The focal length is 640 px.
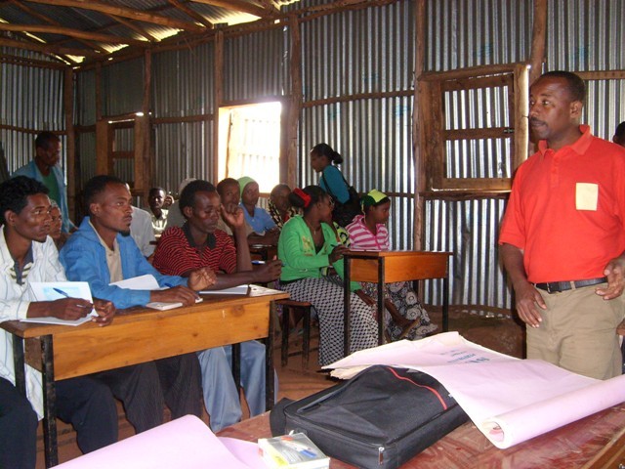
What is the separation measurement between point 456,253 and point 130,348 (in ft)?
15.8

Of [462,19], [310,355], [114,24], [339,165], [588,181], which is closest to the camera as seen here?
[588,181]

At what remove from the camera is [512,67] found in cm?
630

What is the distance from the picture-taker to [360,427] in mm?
1106

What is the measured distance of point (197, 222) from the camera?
11.9ft

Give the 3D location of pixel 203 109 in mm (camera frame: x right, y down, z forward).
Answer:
(-1643, -1879, 9672)

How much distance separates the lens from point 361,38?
762 cm

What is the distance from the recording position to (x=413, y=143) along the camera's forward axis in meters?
7.16

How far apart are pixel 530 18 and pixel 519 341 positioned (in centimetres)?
312

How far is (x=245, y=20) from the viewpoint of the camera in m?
8.85

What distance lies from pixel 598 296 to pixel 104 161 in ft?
33.9

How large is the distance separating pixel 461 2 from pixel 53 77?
8.20 meters

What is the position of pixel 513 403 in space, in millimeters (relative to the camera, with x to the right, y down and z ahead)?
(396, 332, 1264)

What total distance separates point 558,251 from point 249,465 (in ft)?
5.29

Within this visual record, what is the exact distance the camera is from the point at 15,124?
11352 millimetres

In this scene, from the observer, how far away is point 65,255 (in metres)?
2.96

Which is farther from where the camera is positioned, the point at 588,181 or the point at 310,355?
the point at 310,355

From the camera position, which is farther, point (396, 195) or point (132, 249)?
point (396, 195)

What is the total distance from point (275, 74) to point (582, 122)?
13.8 feet

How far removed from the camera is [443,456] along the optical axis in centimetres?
115

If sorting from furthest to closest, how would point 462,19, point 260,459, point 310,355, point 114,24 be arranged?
point 114,24
point 462,19
point 310,355
point 260,459

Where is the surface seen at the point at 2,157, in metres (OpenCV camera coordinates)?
(-4.64, -1.15, 9.59)

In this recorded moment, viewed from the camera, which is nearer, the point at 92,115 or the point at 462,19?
the point at 462,19
